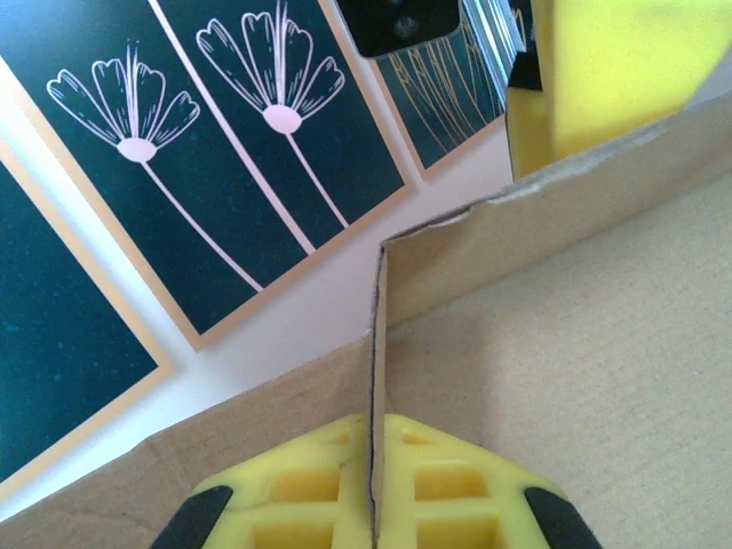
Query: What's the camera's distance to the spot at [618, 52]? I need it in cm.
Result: 8.3
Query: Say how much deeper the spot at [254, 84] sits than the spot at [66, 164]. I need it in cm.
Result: 9.9
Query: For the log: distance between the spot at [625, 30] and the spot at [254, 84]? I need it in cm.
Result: 42.9
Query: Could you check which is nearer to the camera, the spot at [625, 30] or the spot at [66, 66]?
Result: spot at [625, 30]
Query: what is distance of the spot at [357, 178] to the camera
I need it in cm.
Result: 52.5
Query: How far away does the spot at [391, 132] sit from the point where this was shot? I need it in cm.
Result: 55.8
